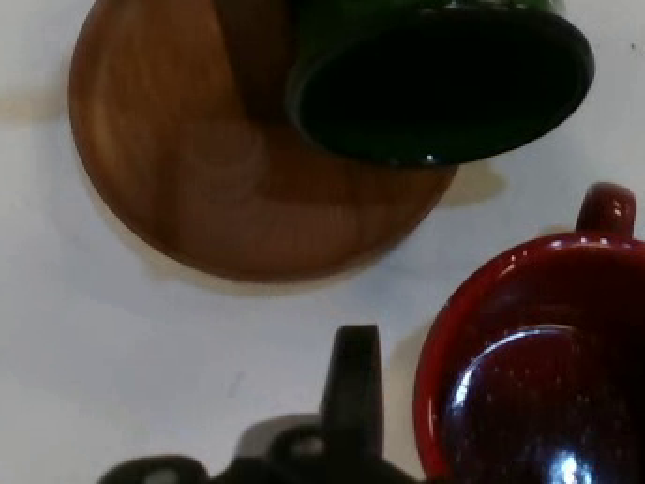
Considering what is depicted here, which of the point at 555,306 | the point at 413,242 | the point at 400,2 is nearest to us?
the point at 400,2

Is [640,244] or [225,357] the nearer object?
[640,244]

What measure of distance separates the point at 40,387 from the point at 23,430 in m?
0.015

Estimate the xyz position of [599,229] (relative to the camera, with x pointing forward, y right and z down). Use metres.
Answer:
(0.361, 0.089, -0.004)

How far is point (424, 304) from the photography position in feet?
1.367

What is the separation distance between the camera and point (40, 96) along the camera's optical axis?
17.67 inches

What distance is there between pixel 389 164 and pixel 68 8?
6.48 inches

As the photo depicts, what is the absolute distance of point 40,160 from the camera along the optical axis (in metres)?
0.442

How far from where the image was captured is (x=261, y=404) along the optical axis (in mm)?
410

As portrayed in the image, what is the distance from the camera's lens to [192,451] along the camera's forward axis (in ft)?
1.338

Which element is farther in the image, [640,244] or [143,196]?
[143,196]

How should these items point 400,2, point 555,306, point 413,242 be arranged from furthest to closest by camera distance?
1. point 413,242
2. point 555,306
3. point 400,2

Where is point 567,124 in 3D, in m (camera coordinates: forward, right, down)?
(0.432, 0.095, -0.045)

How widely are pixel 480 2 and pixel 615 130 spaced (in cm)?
15.0

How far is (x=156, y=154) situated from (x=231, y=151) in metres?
0.028

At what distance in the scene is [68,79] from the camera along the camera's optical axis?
1.429ft

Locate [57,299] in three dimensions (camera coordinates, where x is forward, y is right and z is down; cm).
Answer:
(42.6, -9.6, 2.0)

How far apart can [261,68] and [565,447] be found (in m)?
0.167

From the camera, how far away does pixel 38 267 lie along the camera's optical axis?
1.411ft

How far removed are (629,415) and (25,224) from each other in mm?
231

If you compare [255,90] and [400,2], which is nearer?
[400,2]

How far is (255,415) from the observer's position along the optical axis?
40.9 cm

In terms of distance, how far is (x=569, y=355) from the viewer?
403mm
